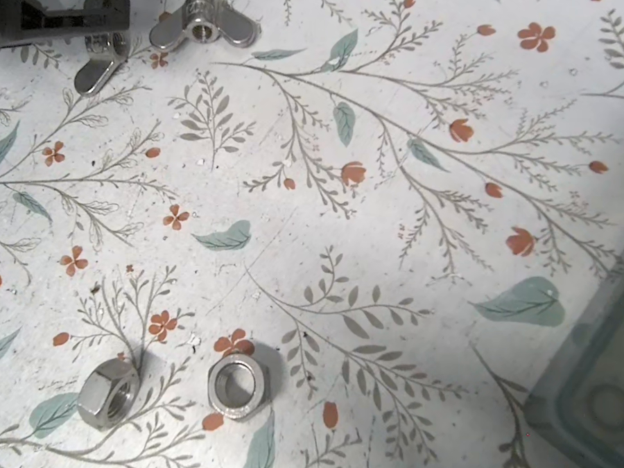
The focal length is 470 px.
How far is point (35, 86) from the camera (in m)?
0.272
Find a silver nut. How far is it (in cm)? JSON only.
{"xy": [111, 384], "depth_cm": 18.5}
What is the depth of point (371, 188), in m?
0.217
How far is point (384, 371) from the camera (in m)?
0.191
